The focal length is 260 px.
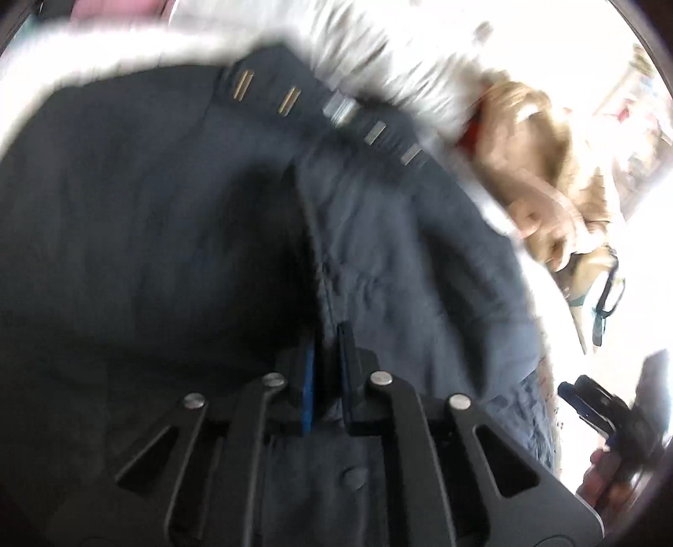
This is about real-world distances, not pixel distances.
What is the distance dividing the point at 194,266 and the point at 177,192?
0.057 metres

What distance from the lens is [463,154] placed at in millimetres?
627

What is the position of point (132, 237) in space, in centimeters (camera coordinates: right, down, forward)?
(-11.7, -2.0, 12.3)

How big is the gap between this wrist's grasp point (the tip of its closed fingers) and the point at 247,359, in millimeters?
43

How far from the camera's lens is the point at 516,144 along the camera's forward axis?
0.510m

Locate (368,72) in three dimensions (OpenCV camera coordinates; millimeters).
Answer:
(96, -455, 464)

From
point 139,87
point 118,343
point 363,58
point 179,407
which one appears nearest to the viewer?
point 179,407

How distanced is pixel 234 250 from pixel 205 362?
0.068m

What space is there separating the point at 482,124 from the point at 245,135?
66.3cm

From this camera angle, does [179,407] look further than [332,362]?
No

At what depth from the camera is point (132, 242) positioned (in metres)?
0.122

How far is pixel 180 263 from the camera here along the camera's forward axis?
13.3cm

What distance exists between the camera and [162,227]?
0.136 meters

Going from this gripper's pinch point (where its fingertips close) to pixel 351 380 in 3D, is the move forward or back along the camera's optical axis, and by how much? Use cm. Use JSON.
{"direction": "back", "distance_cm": 5.0}

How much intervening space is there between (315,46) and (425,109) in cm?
32.9

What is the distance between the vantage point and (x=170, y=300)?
0.121m

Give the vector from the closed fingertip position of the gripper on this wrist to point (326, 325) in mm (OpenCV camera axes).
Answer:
(0, -11, -21)

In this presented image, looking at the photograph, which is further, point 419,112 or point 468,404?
point 419,112

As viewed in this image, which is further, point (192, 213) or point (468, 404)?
point (192, 213)

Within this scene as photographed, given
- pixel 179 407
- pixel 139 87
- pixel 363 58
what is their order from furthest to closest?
1. pixel 363 58
2. pixel 139 87
3. pixel 179 407

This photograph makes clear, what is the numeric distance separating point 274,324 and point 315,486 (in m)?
0.099

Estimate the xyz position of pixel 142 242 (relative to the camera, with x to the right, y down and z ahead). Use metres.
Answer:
(-0.110, -0.016, 0.126)

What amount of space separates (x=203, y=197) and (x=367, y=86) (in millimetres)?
553

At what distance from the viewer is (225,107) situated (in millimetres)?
197

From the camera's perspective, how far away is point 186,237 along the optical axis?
0.141 meters

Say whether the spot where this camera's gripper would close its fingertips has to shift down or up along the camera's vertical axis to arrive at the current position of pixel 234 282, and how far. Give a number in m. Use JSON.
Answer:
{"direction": "up", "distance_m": 0.028}

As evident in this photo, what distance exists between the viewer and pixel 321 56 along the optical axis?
1.400 feet
